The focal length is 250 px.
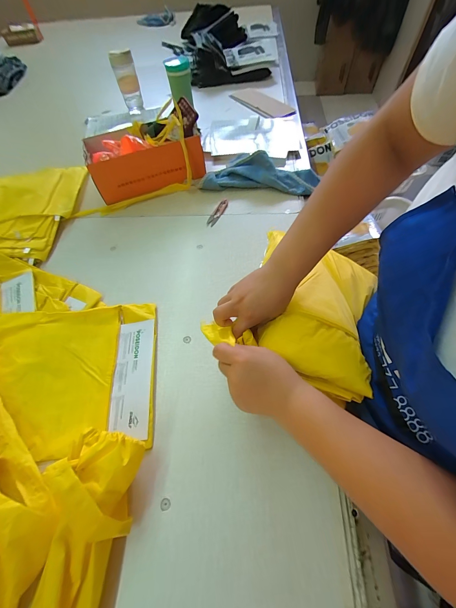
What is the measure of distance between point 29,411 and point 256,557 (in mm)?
405

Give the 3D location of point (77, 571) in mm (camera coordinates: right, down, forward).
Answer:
(-180, 321, 305)

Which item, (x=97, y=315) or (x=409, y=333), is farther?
(x=97, y=315)

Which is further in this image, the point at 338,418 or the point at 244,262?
the point at 244,262

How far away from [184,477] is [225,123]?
3.659 feet

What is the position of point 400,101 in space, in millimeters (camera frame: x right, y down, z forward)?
(192, -225, 282)

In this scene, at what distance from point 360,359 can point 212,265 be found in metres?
0.362

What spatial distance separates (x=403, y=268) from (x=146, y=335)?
0.424 m

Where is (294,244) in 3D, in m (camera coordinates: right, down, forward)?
(0.094, -0.083, 0.356)

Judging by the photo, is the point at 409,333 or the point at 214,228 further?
the point at 214,228

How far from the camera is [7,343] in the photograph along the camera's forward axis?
47.0 centimetres

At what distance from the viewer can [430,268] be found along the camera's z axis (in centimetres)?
17.3

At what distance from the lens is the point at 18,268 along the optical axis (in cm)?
58.3

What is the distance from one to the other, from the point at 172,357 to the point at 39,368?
236 millimetres

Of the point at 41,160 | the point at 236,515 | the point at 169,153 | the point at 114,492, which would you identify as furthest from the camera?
the point at 41,160

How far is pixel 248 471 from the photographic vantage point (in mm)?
367

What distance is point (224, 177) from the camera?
73.3 centimetres

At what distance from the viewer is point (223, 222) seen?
2.147 feet

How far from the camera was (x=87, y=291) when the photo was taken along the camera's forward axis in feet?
1.785

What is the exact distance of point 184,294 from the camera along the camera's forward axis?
542 millimetres

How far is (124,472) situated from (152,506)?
90 mm

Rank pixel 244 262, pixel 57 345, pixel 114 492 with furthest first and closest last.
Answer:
pixel 244 262, pixel 57 345, pixel 114 492

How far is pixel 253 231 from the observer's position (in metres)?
0.638
